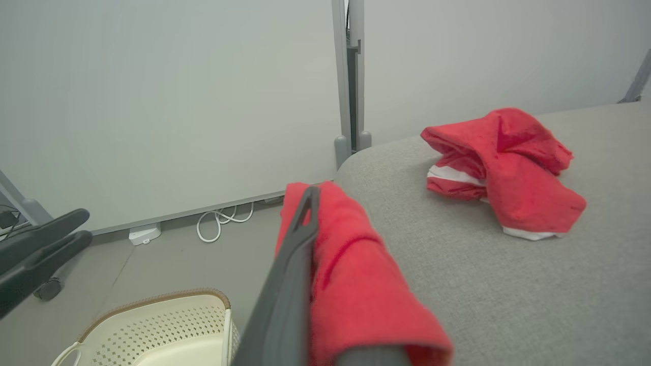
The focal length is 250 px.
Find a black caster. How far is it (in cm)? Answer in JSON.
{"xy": [51, 287], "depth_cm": 67.7}
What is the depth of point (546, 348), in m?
0.179
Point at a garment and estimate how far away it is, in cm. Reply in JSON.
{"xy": [502, 161], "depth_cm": 24.7}
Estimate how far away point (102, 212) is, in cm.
75.7
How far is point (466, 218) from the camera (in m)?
0.287
